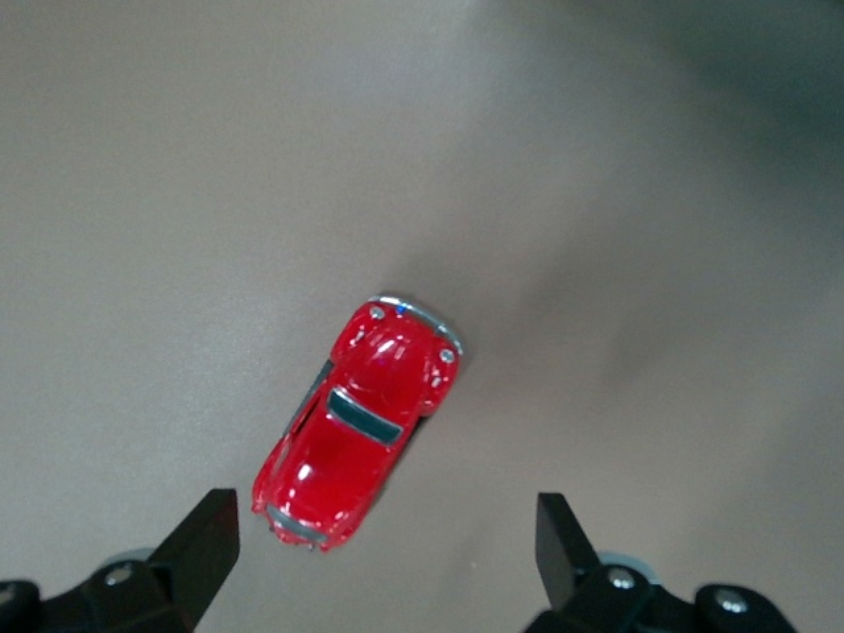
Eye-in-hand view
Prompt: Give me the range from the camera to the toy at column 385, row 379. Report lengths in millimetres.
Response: 194 mm

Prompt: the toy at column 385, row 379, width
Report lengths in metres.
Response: 0.045 m

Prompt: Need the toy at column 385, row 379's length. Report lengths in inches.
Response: 4.3 in

